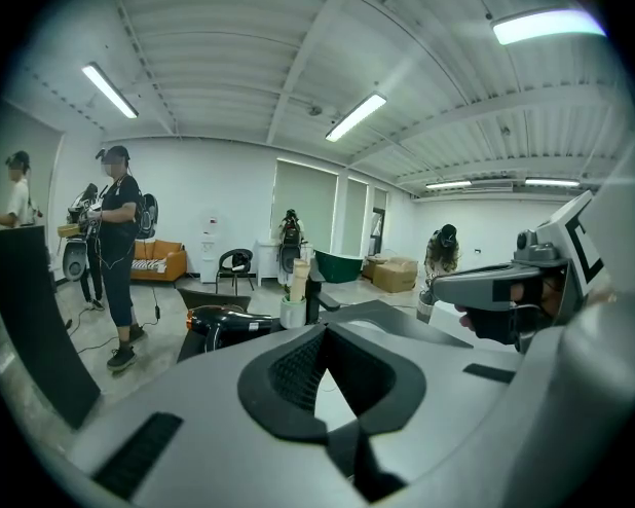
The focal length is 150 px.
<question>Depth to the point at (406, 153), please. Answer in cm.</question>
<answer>250 cm.</answer>
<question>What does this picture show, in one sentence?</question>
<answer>It shows a white room with several people and some furniture, seen over a grey device in the foreground.</answer>
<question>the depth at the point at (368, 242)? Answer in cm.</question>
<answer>416 cm.</answer>
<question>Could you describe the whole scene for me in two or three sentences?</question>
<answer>This is a wide fisheye view of a bright white room with a beamed ceiling and long strip lights. Several people are standing around the room, some wearing gear on their heads or backs, and there is a sofa, a black chair and some cardboard boxes further back. A large grey piece of equipment with a dark-edged opening fills the foreground.</answer>
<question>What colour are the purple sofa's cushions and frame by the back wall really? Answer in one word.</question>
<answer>Orange</answer>
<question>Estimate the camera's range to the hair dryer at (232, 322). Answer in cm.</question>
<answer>35 cm.</answer>
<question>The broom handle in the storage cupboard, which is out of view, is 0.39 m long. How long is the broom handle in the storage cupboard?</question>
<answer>The broom handle is 0.39 m long.</answer>
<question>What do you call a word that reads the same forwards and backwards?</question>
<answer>A word that reads the same in both directions is called a palindrome.</answer>
